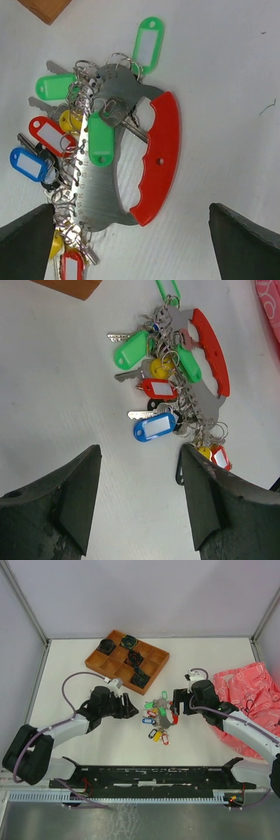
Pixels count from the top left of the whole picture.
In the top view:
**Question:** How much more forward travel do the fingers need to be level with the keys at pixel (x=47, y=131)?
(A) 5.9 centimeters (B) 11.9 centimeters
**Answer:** B

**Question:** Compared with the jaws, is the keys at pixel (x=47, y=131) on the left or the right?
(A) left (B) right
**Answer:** A

